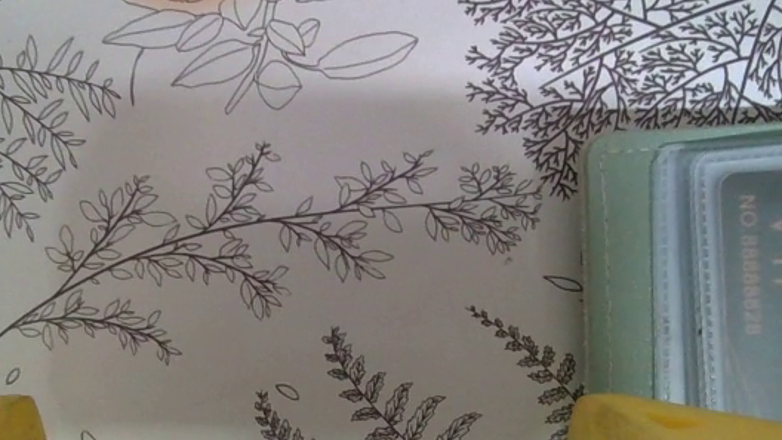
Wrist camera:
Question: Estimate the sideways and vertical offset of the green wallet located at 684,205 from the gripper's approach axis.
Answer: The alignment correction needed for the green wallet located at 684,205 in the gripper's frame is 2.6 in to the right and 1.1 in up.

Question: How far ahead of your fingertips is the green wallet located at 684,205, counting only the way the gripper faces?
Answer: Projected onto the approach axis, the distance from the fingertips to the green wallet located at 684,205 comes to 1.0 in.

